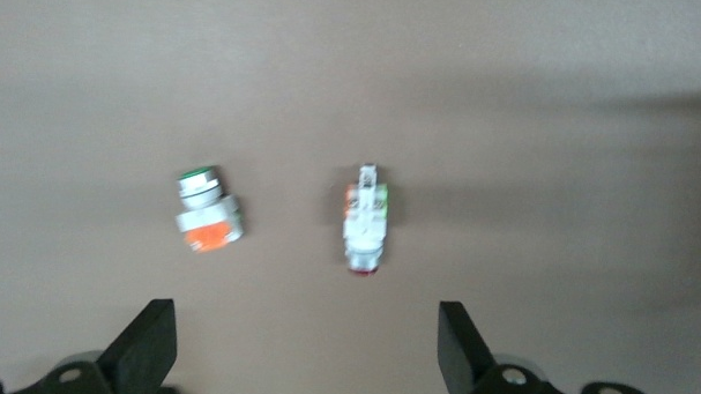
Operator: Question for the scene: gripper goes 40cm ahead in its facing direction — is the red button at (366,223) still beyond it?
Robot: No.
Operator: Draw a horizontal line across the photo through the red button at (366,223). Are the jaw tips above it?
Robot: No.
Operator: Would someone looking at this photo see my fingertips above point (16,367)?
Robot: Yes.
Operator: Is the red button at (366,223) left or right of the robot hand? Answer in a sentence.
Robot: The red button at (366,223) lies to the gripper's right.
